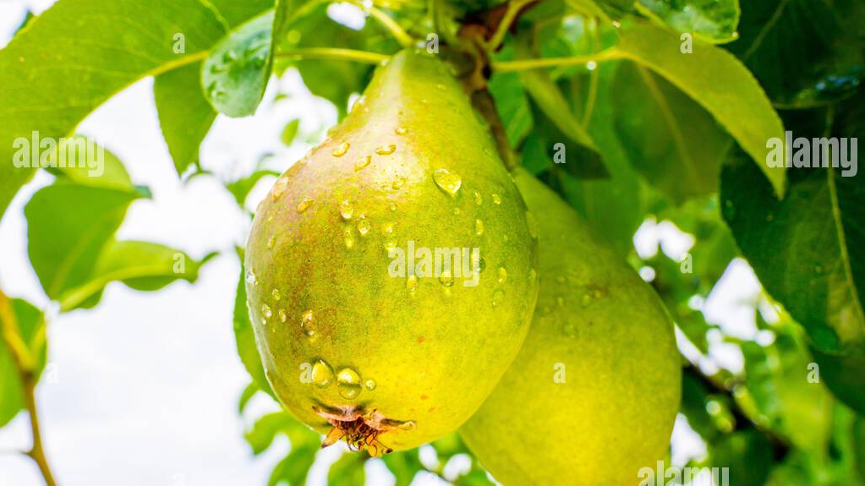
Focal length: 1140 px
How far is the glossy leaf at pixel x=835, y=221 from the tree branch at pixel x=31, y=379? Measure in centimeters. 28.0 cm.
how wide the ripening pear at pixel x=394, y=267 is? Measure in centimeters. 6.2 cm.
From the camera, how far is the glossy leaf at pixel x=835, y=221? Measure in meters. 0.322 m.
